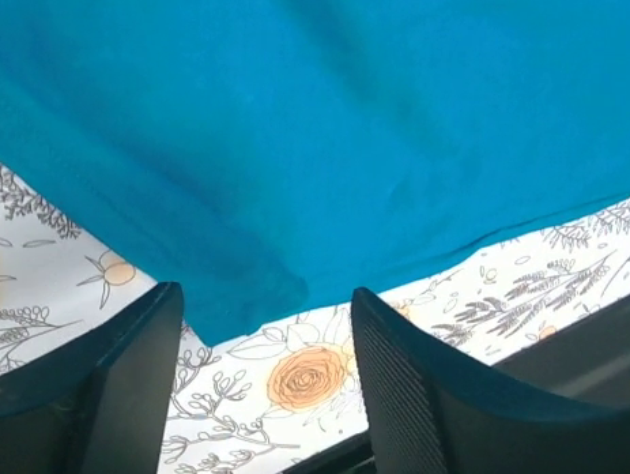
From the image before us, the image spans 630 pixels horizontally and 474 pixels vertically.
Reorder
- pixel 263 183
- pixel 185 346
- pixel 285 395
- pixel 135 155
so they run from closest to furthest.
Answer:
1. pixel 135 155
2. pixel 263 183
3. pixel 185 346
4. pixel 285 395

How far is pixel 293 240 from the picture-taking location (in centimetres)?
20.3

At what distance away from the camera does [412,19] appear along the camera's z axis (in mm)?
177

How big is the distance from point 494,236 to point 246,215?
0.372ft

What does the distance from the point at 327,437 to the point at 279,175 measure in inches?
6.03

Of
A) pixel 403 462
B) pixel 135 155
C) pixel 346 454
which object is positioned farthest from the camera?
pixel 346 454

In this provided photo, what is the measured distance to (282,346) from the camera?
0.758 ft

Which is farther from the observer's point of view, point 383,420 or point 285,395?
point 285,395

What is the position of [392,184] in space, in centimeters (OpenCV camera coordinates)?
(2.9, -2.0, 20.6)

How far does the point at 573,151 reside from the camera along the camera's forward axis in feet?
0.757

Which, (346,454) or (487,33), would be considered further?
(346,454)

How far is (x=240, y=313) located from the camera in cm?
21.0

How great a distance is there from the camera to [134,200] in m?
0.171

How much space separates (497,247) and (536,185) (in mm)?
32

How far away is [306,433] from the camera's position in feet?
0.876

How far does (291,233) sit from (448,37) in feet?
0.286

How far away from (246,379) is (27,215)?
11.7 centimetres

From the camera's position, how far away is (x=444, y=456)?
2.85 inches

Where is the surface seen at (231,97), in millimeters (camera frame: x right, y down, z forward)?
(-26, -44, 167)

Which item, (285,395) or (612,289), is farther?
(612,289)

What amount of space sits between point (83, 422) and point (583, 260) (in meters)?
0.261

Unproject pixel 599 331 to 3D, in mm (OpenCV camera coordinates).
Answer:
(159, 53, 313)

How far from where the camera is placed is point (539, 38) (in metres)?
0.198
